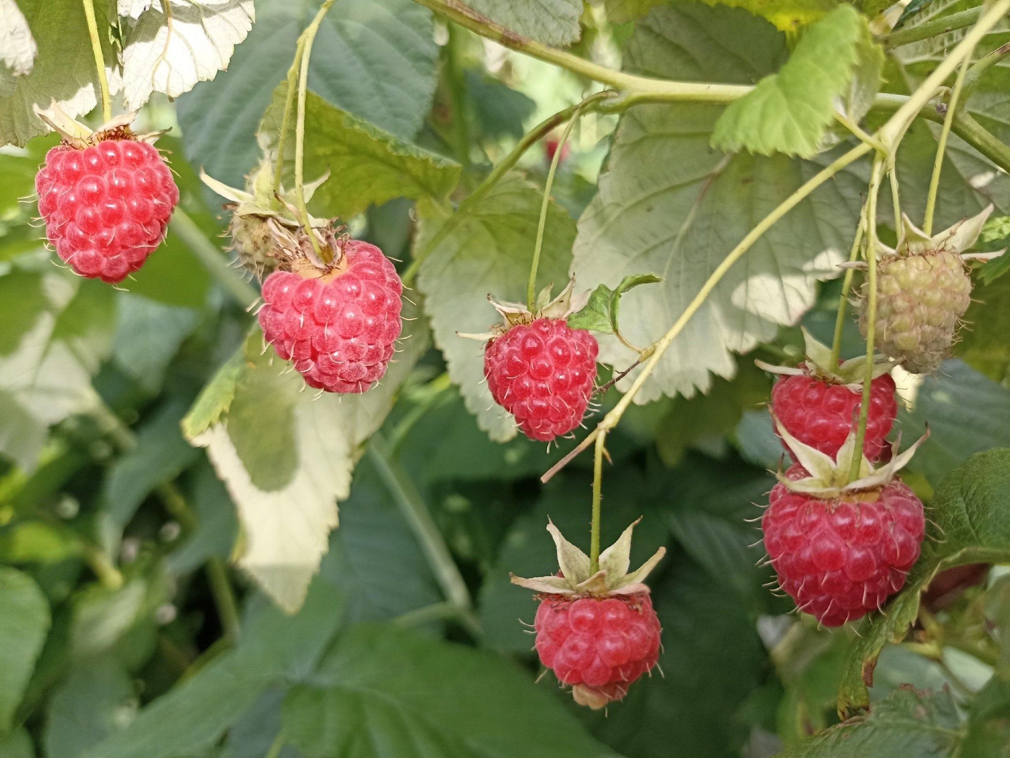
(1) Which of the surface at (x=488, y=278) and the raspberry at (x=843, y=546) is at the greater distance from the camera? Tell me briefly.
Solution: The surface at (x=488, y=278), by depth.
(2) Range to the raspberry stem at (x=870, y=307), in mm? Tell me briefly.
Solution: 159 millimeters from the camera.
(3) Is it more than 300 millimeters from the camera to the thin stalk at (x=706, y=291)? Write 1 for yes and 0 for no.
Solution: 0
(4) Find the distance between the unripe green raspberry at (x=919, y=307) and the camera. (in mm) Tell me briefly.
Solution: 157 millimeters.
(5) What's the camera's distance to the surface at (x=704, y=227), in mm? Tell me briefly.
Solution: Roughly 208 millimeters from the viewpoint.
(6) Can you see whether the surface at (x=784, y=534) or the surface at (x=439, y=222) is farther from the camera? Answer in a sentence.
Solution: The surface at (x=439, y=222), it's more distant.
